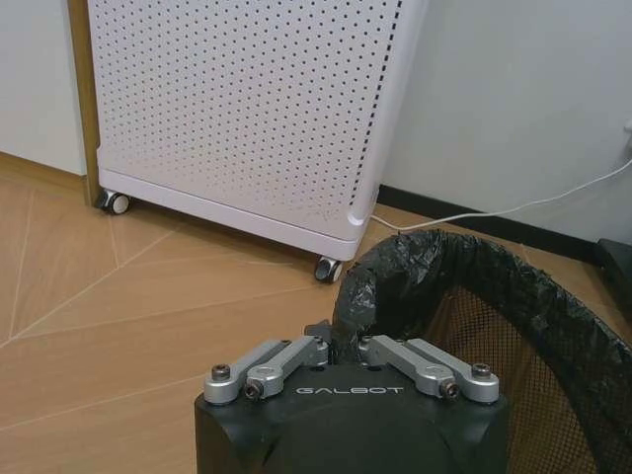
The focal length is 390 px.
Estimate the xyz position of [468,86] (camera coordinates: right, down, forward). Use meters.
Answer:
(0.381, -0.396, 0.978)

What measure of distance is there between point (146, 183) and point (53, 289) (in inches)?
10.62

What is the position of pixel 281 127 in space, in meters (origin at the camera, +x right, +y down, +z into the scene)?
(-0.060, -0.193, 0.654)

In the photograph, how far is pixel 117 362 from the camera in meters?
0.514

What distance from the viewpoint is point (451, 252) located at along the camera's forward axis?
26.5 cm

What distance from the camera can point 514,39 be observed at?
908mm

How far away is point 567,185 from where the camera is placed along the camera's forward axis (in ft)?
3.307

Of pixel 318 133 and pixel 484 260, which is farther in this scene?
pixel 318 133

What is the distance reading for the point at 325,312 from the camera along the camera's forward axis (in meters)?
0.690

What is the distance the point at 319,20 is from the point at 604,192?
86.8 cm

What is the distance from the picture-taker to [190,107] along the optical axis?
0.685m

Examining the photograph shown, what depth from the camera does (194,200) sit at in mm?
767

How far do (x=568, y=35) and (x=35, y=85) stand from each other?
3.715 ft

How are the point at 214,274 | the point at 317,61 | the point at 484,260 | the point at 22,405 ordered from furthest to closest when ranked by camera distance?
the point at 214,274 → the point at 317,61 → the point at 22,405 → the point at 484,260

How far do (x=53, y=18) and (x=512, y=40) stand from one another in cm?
95.2

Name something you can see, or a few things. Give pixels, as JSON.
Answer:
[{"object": "trash bin", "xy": [494, 327]}]

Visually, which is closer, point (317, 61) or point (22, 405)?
point (22, 405)

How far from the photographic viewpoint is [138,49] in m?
0.666
